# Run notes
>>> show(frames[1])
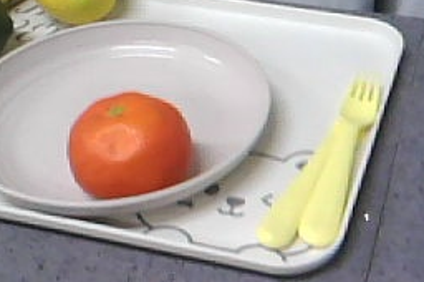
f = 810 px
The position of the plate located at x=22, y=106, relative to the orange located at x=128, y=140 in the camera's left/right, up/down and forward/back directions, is 9 cm left, 2 cm up and 11 cm forward.
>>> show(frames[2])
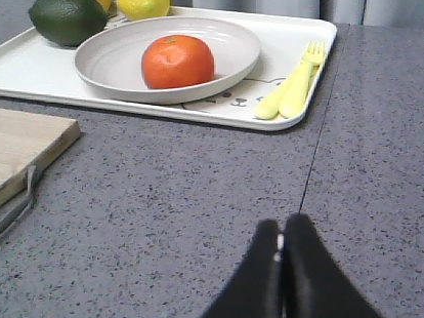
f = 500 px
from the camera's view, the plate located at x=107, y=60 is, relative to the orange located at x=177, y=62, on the left.
